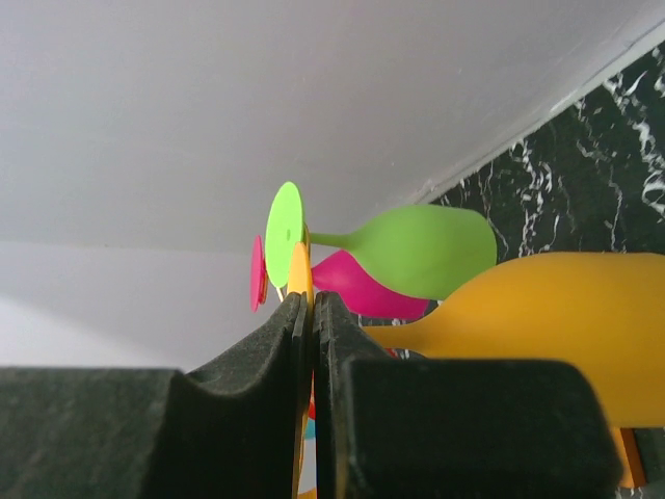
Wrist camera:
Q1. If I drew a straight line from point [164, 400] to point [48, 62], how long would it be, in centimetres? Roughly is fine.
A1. About 52 cm, straight-line.

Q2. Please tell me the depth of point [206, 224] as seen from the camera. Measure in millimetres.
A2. Roughly 809 mm.

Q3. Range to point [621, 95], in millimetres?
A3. Approximately 412 mm.

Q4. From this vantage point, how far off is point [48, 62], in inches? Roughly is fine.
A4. Depth: 17 in.

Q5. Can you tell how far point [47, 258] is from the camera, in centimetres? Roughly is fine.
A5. About 81 cm.

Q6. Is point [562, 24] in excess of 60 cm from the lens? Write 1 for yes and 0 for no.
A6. 0

